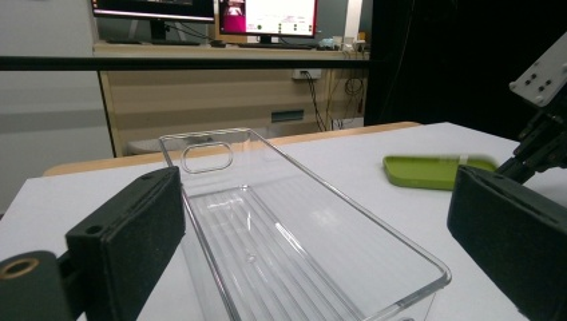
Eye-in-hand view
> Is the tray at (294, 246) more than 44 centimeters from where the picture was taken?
nope
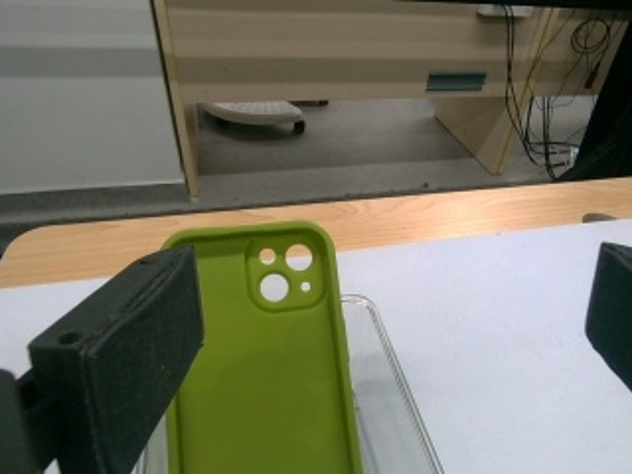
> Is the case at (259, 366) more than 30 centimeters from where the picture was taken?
nope
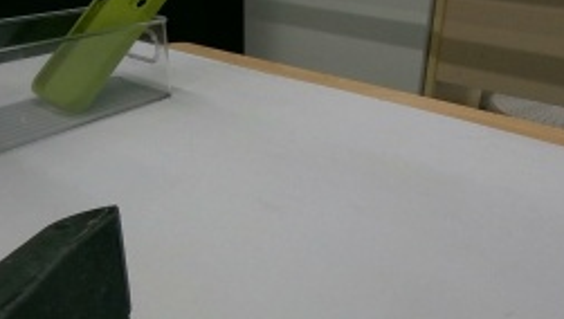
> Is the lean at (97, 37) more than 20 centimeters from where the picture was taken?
yep
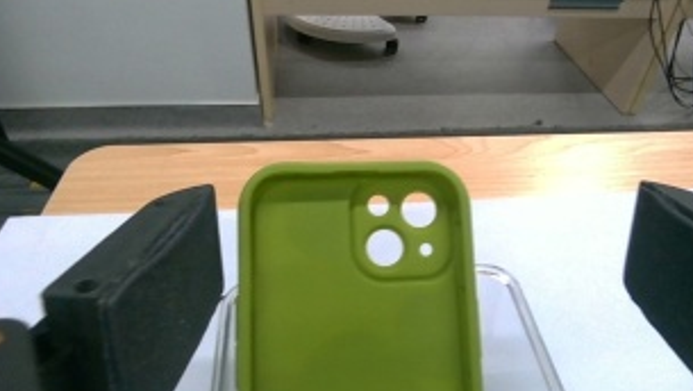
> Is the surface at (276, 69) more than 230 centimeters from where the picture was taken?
nope
